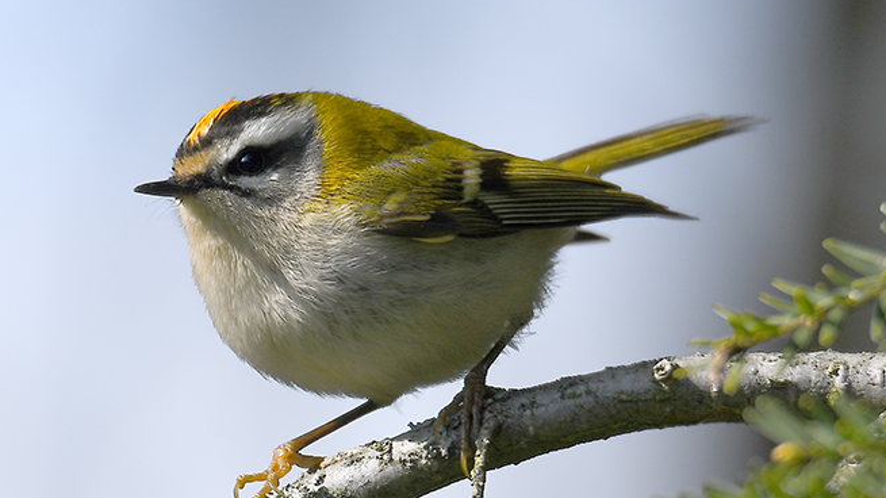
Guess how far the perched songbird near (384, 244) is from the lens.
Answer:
20.0 cm.
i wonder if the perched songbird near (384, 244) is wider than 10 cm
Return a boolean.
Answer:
False
